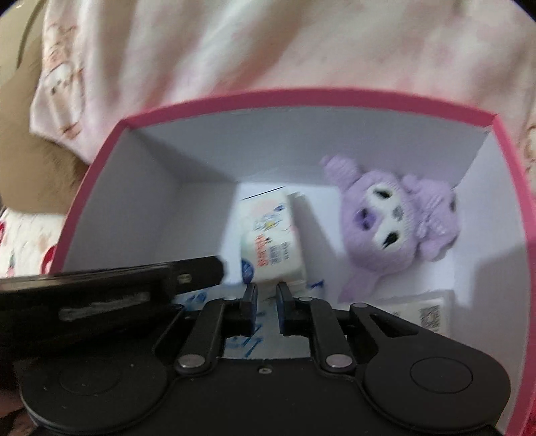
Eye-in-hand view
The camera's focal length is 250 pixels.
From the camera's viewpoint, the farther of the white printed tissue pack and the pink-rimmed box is the white printed tissue pack.
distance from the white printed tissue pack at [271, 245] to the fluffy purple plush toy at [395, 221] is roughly 90 mm
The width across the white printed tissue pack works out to 42 mm.
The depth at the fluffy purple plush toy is 159 mm.
